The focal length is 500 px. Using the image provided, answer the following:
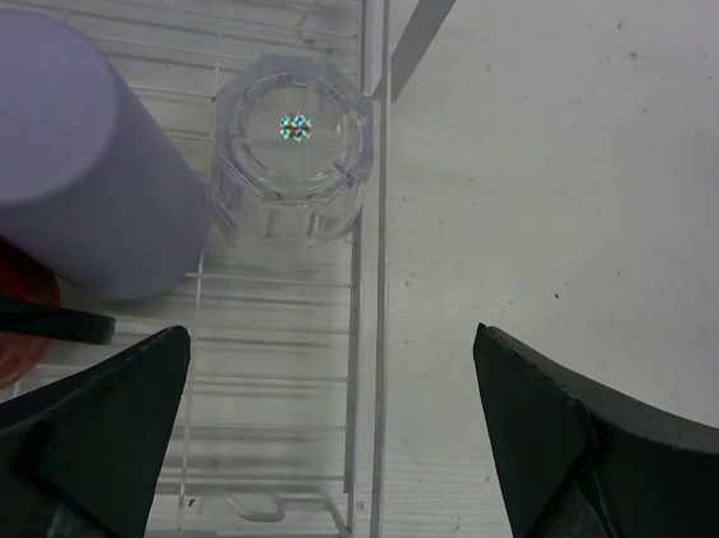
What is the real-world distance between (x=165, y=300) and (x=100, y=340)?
0.260ft

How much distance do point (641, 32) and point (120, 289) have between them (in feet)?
1.43

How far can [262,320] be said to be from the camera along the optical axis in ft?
1.03

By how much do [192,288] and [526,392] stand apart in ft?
0.81

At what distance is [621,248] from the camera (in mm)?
370

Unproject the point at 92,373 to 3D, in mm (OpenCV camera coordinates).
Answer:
(-56, 22, 103)

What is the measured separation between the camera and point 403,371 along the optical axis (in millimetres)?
323

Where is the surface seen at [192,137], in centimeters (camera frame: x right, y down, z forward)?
(-10.9, -8.6, 32.6)

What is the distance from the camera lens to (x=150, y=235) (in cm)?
20.0

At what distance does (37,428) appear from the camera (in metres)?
0.08

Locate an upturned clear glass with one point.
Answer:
[294,145]

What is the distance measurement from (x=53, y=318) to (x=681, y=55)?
0.49 metres

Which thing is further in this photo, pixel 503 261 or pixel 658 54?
pixel 658 54

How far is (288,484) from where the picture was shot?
0.975 feet

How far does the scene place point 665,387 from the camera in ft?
1.17

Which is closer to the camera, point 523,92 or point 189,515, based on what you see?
point 189,515

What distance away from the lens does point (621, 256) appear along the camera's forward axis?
36.9 cm

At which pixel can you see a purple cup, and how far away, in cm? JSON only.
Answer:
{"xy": [53, 151], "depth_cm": 14.5}

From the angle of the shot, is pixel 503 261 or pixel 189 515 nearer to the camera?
pixel 189 515
